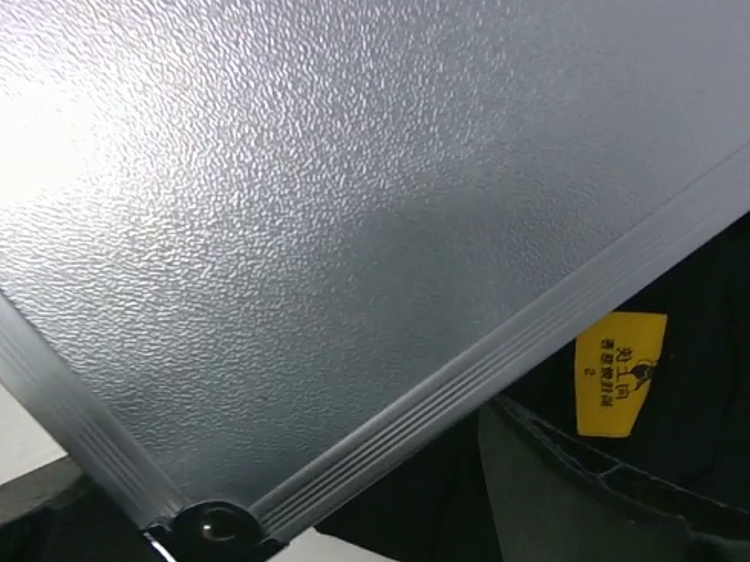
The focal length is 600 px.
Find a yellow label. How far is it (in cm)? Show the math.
Location: (617, 354)
Opposite edges: (614, 437), (622, 312)
Span in the image = √((622 − 614)² + (437 − 312)²) = 125 px
Actual span ≈ 4.5 cm
Depth = focal length × actual span / span in the image = 600 × 4.5 / 125 = 21.6 cm
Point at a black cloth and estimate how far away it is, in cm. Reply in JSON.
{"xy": [733, 418], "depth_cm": 22.9}
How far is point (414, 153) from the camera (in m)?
0.091
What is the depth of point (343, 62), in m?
0.087
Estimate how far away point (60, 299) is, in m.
0.084
